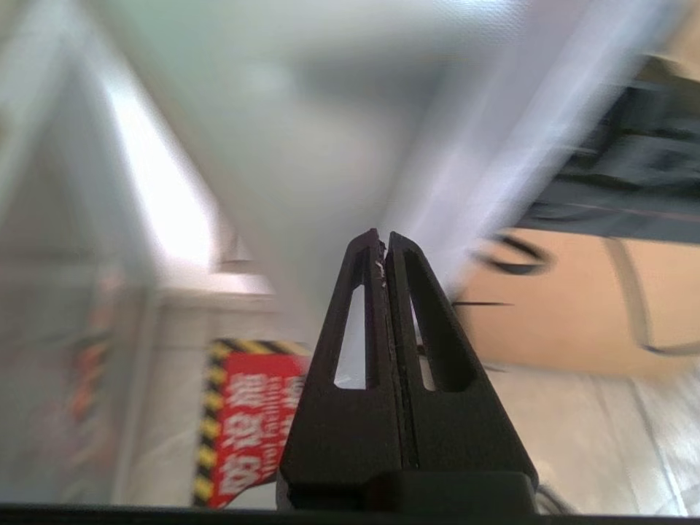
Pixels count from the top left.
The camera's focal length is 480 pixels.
camera proximity the spot at <217, 328> vs the spot at <173, 201> = spot at <173, 201>
the spot at <169, 269> distance from lens (mm) = 1121
the spot at <102, 76> depth estimate (mm) = 695
